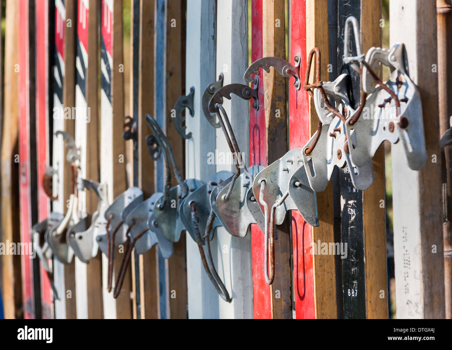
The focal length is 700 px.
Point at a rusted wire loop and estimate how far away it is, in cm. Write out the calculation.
Position in the image: (269, 235)
Edge pixels: (264, 179), (269, 283)
Span in pixels = √((269 - 264)² + (283 - 179)²) = 104 px
Actual span ≈ 8.4 cm
Distance = focal length × actual span / span in pixels = 700 × 8.4 / 104 = 56.5 cm
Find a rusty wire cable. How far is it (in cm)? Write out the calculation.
Position in the image: (201, 252)
Edge pixels: (192, 201), (225, 301)
Span in pixels = √((225 - 192)² + (301 - 201)²) = 105 px
Actual span ≈ 9.8 cm
Distance = focal length × actual span / span in pixels = 700 × 9.8 / 105 = 65.3 cm
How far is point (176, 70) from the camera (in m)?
0.75
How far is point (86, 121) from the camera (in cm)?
89.3
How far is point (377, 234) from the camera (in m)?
0.53
